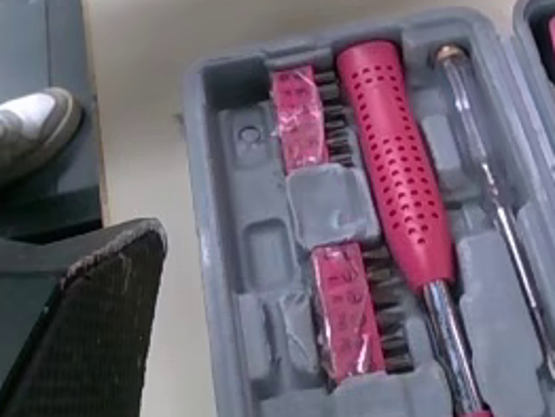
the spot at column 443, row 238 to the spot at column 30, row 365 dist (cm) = 21.6
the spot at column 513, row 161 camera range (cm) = 27.9
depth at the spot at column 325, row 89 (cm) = 30.9
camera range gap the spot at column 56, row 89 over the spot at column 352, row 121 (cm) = 88.2
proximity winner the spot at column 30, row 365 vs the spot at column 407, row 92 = spot at column 30, row 365
